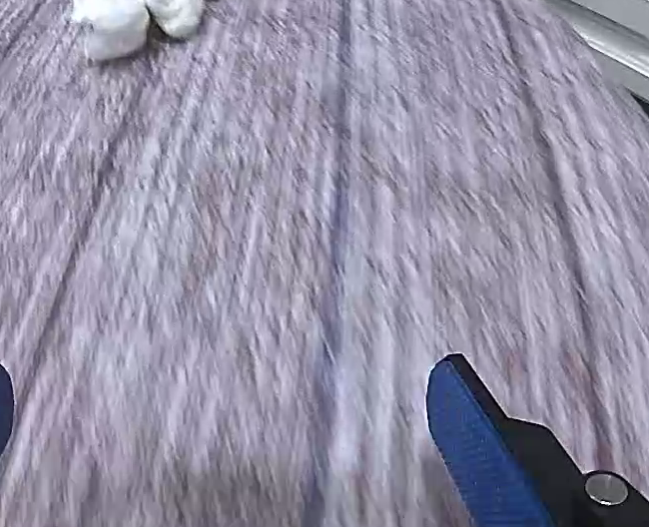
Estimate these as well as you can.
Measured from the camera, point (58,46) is 260 mm away.
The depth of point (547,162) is 209 mm.
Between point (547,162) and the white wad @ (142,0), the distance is 176 mm.
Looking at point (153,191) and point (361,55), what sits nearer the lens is point (153,191).
